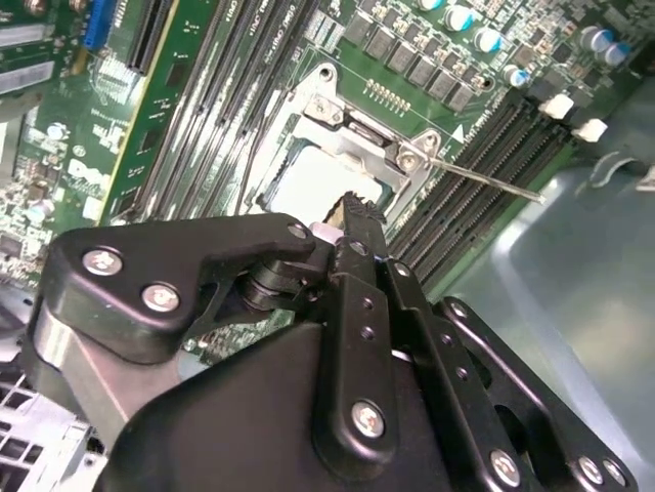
> I'd like the distance from the camera to point (x=412, y=142).
Roughly 0.186 metres.
> I'd like the distance from the camera to point (x=550, y=39).
Roughly 0.163 metres.
> I'd like the distance from the camera to point (x=442, y=429).
Roughly 0.074 metres.
> I'd like the distance from the camera to point (x=63, y=399).
Roughly 0.075 metres.
> I'd like the distance from the camera to point (x=115, y=261).
Roughly 0.070 metres.
> I'd like the distance from the camera to point (x=337, y=277).
Roughly 0.102 metres.
> What distance is point (x=340, y=237) from the camera at?
Roughly 0.126 metres.
> Calculate the distance from point (x=550, y=39) to point (x=337, y=277).
Roughly 0.141 metres.
